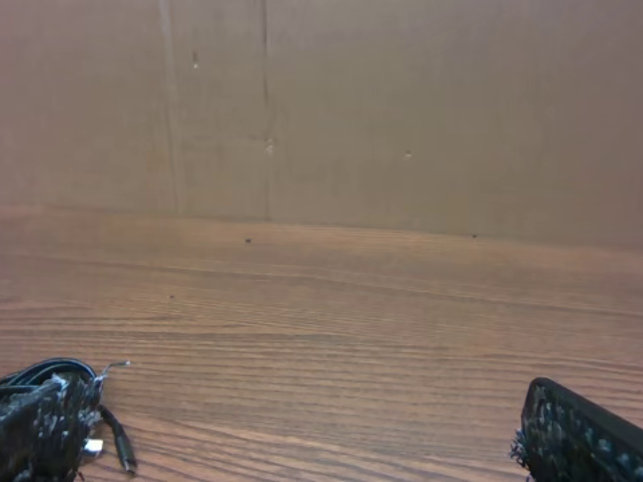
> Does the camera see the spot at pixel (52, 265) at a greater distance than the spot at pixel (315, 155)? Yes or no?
No
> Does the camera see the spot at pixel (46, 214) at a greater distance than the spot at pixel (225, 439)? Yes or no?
Yes
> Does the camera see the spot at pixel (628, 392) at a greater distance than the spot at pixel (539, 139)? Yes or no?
No
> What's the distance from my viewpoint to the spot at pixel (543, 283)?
About 50.4 centimeters
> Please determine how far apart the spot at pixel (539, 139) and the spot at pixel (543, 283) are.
About 18.8 centimeters
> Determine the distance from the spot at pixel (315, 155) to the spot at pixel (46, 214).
About 43.6 centimeters
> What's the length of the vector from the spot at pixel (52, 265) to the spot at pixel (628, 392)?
About 60.8 centimeters
